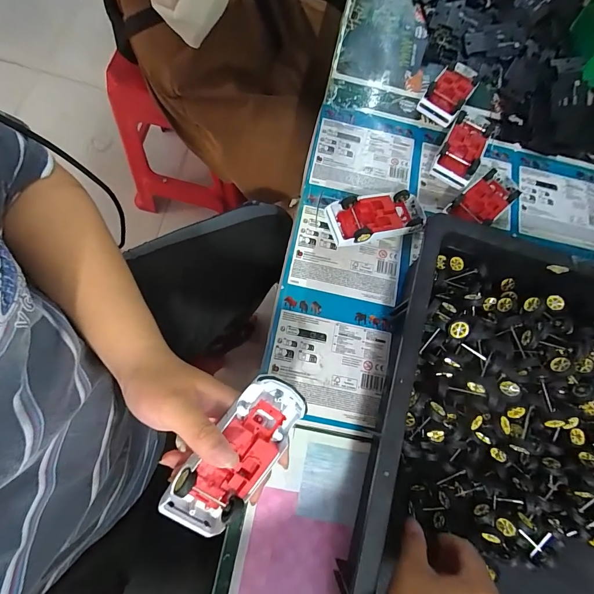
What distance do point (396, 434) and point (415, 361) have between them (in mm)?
66

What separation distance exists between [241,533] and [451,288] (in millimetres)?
333

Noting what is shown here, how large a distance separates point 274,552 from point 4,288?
0.327m

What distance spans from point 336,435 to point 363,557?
0.116m

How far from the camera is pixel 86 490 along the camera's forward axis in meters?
0.285

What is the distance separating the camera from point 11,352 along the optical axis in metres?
0.228

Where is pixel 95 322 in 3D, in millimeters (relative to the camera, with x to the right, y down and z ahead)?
(-183, 23, 307)

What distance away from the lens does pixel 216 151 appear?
0.723 metres

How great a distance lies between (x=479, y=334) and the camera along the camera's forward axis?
317 millimetres

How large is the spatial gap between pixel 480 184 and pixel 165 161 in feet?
3.879

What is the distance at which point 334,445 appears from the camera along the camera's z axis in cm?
36.3

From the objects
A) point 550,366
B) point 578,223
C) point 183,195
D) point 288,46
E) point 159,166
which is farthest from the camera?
point 159,166

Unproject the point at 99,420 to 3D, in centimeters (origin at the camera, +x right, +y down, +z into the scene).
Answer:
(-17.7, 11.1, 30.4)

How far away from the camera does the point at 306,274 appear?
1.350 feet

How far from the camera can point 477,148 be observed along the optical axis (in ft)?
1.480

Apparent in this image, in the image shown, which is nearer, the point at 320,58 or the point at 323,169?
the point at 323,169

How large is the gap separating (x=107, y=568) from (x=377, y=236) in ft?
1.566

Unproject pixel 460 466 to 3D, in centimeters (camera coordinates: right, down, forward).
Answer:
(17.0, 17.6, 35.2)

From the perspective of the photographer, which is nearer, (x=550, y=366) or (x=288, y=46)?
(x=550, y=366)

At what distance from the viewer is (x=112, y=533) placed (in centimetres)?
37.5

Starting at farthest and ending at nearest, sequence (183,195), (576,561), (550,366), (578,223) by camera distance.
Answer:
(183,195)
(578,223)
(576,561)
(550,366)

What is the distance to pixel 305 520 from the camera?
34.1cm

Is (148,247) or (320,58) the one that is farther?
(320,58)
